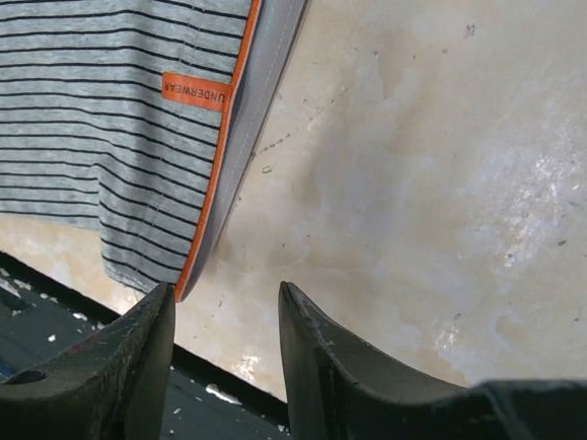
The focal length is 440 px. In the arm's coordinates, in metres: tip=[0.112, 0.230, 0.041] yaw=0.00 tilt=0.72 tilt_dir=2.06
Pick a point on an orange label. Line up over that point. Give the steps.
Orange label: pixel (192, 90)
Spot straight below the gripper: (257, 263)
Gap right in the picture ≈ -0.026 m
Gap up in the picture ≈ 0.067 m
Picture right, in the arm's axes = (cos(yaw), sin(yaw)) = (cos(0.00), sin(0.00)) = (1.000, 0.000)
Picture up, in the arm's axes = (-sin(yaw), cos(yaw)) = (0.000, 1.000)
Move = gap right * picture right + gap up * picture up = -0.026 * (1.000, 0.000) + 0.067 * (0.000, 1.000) = (-0.026, 0.067) m
New position = tip + move = (0.112, 0.230) + (-0.026, 0.067) = (0.086, 0.297) m
Distance to move = sqrt((-0.026)^2 + 0.067^2) = 0.072 m
Lined up already (within 0.02 m)? 0.072 >= 0.02, so no
